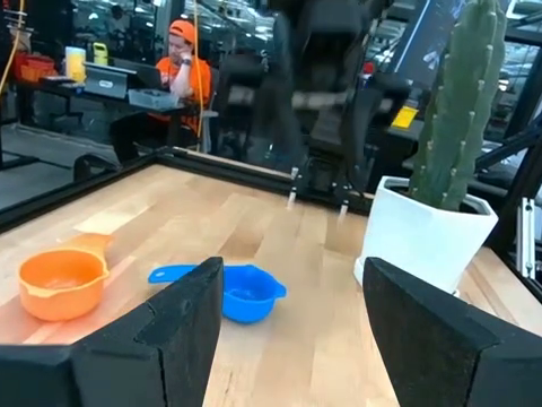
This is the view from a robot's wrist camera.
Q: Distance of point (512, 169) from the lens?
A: 82.8 centimeters
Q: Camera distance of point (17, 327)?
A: 29.8 centimeters
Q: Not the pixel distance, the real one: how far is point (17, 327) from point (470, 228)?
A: 44.7 centimeters
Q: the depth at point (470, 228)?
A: 39.8 centimeters
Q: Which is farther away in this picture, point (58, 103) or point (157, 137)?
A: Point (58, 103)
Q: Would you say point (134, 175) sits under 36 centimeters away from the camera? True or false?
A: False
